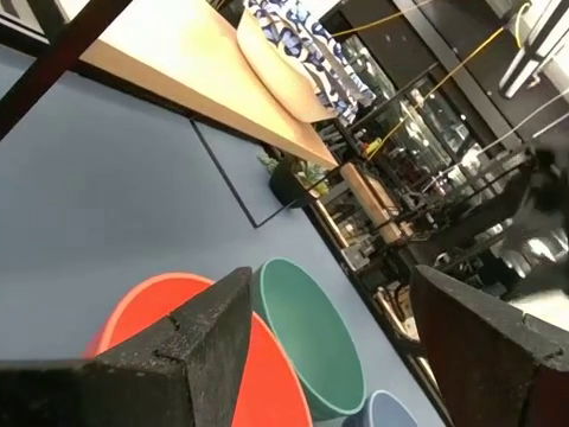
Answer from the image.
How far is it, along the gripper's heading, from the fingertips to the red bowl @ (272, 405)? Round it.
Answer: 10 centimeters.
From the wrist camera's point of view, how high or low is the red bowl @ (272, 405) relative to the gripper's aim? Round it.
Answer: 15 centimeters down.
What direction, left or right, puts the gripper in line with the red bowl @ (272, 405)?
Answer: Left.
